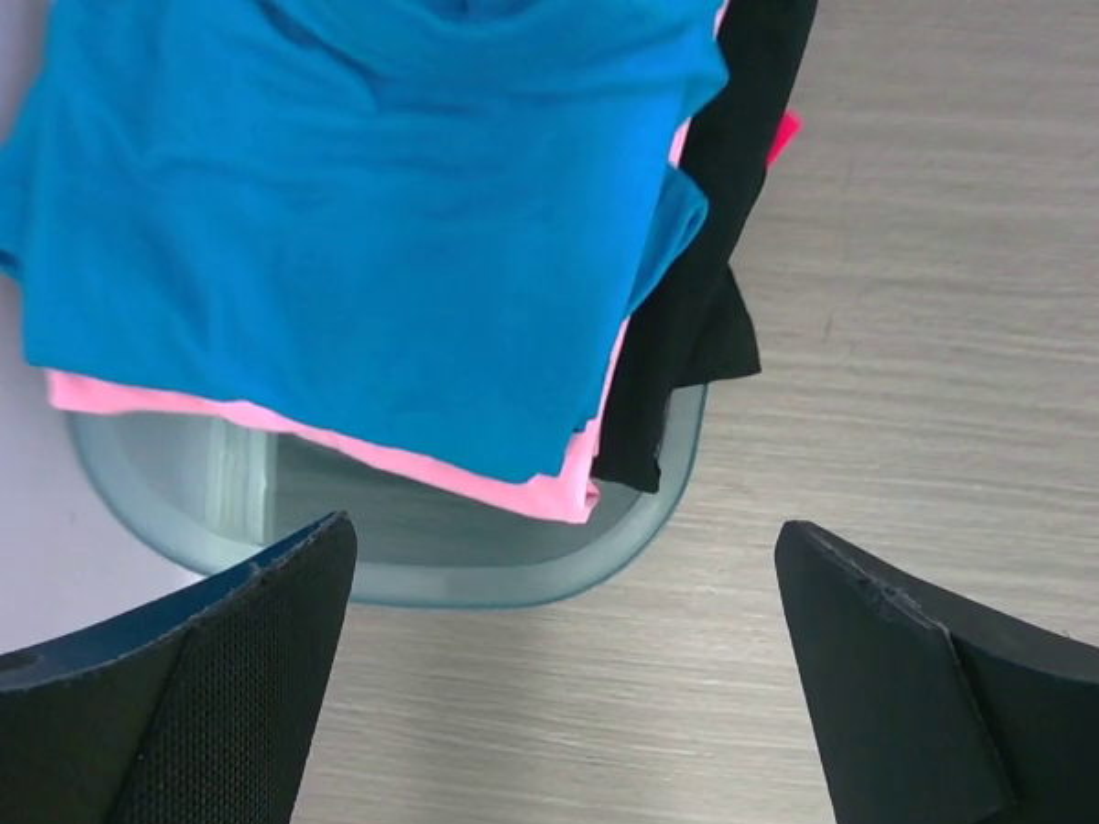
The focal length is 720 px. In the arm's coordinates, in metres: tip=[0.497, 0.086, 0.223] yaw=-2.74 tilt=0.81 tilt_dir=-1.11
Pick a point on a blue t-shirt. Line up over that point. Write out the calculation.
Blue t-shirt: pixel (380, 220)
Going straight down, the gripper lands at: (592, 469)
Error right in the picture ≈ -0.078 m
Error up in the picture ≈ 0.091 m
Picture right, in the arm's axes = (cos(yaw), sin(yaw)) = (cos(-2.74), sin(-2.74)) = (-0.920, -0.391)
Picture up, in the arm's axes = (-sin(yaw), cos(yaw)) = (0.391, -0.920)
Move = error right * picture right + error up * picture up = -0.078 * (-0.920, -0.391) + 0.091 * (0.391, -0.920) = (0.107, -0.053) m
New position = tip + move = (0.497, 0.086) + (0.107, -0.053) = (0.604, 0.033) m
Distance to move = sqrt(0.107^2 + (-0.053)^2) = 0.119 m
Lined up to begin with (within 0.02 m)? 0.119 >= 0.02, so no
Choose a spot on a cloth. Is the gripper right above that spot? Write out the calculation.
Cloth: pixel (689, 337)
Going straight down, the gripper lands at: (592, 469)
Error right in the picture ≈ 0.034 m
Error up in the picture ≈ 0.047 m
Picture right, in the arm's axes = (cos(yaw), sin(yaw)) = (cos(-2.74), sin(-2.74)) = (-0.920, -0.391)
Picture up, in the arm's axes = (-sin(yaw), cos(yaw)) = (0.391, -0.920)
Move = error right * picture right + error up * picture up = 0.034 * (-0.920, -0.391) + 0.047 * (0.391, -0.920) = (-0.013, -0.057) m
New position = tip + move = (0.497, 0.086) + (-0.013, -0.057) = (0.484, 0.029) m
Distance to move = sqrt((-0.013)^2 + (-0.057)^2) = 0.058 m
Lined up (within 0.02 m)? 0.058 >= 0.02, so no
